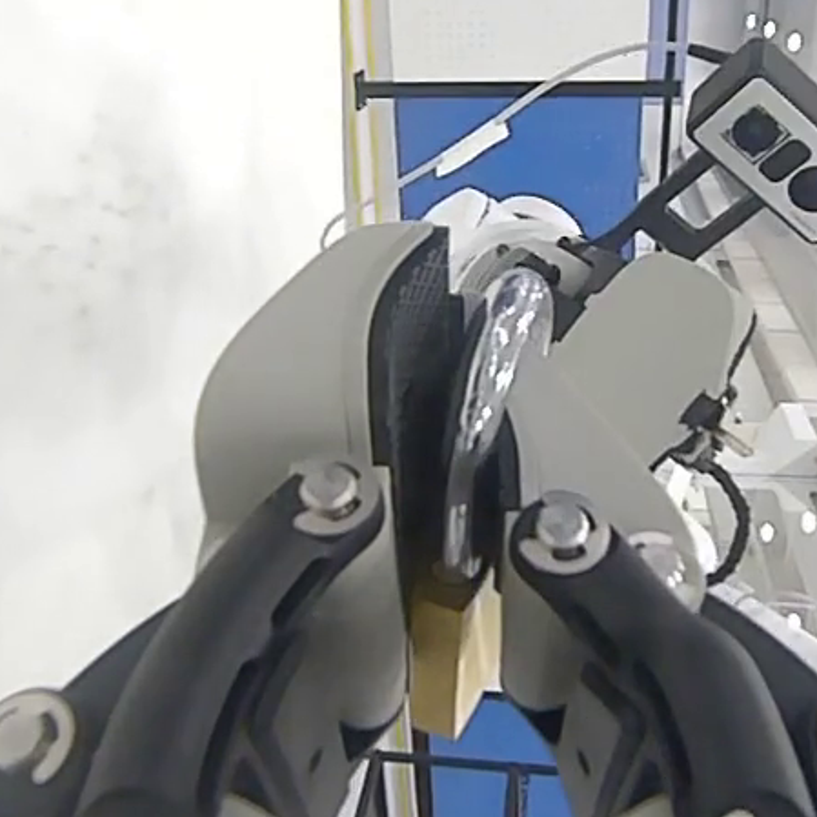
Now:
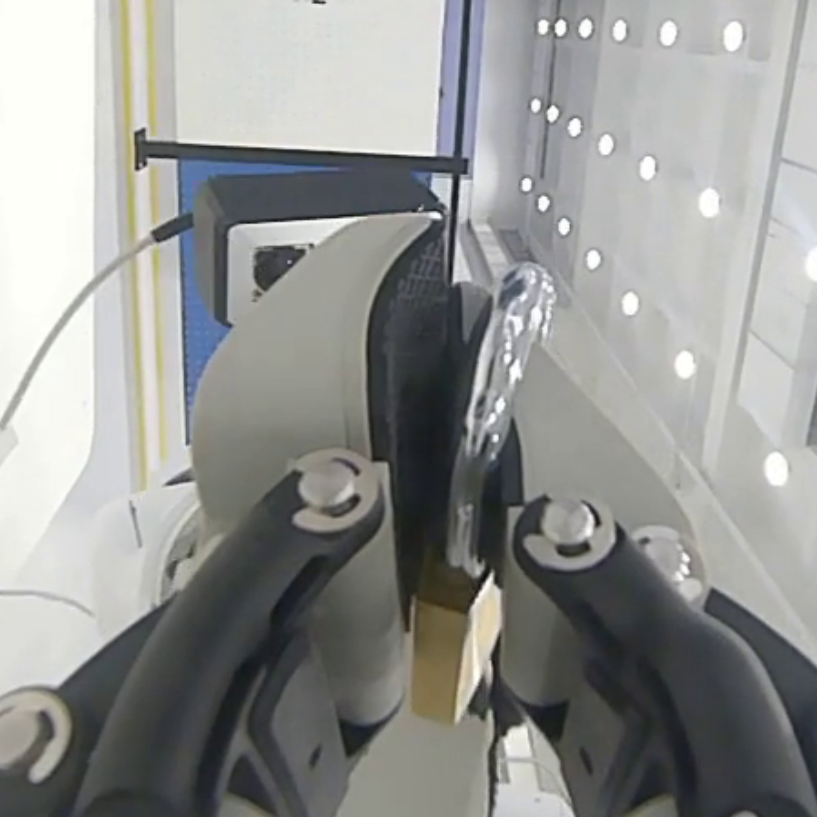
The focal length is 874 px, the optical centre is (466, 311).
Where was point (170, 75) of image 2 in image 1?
[384, 16]
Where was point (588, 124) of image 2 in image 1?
[809, 38]
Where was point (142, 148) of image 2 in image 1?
[362, 89]
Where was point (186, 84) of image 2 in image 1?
[399, 24]
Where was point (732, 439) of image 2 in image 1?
out of view
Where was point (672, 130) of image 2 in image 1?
out of view
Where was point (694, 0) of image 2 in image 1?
out of view
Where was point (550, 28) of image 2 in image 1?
out of view
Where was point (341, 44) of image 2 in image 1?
out of view
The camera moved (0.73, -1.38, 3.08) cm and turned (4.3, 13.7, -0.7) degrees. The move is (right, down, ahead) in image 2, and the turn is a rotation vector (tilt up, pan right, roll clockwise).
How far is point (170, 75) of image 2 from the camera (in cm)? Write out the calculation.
In image 1: (384, 16)
Lens distortion: small
Corrected for the turn = (384, 16) rotated by (-4.3, -13.7, 0.7) degrees = (172, 72)
Shift in y = 72 − 75 = -3 px, too small to triangulate
Depth by eye ≈ 304.0 cm
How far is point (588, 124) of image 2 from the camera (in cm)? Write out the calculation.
In image 1: (809, 38)
Lens distortion: small
Corrected for the turn = (809, 38) rotated by (-4.3, -13.7, 0.7) degrees = (583, 125)
Shift in x = 583 − 588 = -5 px, too small to triangulate
Depth by eye ≈ 855.7 cm
